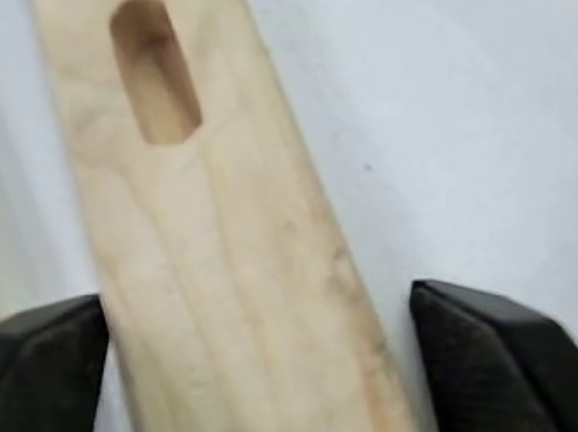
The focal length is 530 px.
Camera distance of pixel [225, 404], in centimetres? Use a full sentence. Along the camera's viewing axis, pixel [225, 404] is 7.6 centimetres out.
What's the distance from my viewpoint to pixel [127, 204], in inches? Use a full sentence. Seen from the camera, pixel [127, 204] lies at a depth of 3.5 inches.
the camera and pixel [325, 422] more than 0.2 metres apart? no
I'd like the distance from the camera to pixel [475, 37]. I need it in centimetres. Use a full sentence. The distance between the lens and pixel [475, 37] is 12.8 centimetres.
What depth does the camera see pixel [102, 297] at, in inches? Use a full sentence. In camera coordinates, pixel [102, 297] has a depth of 3.4 inches.
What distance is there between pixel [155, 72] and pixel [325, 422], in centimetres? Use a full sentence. A straight line from pixel [155, 72] to pixel [325, 422] would be 7.2 centimetres long.
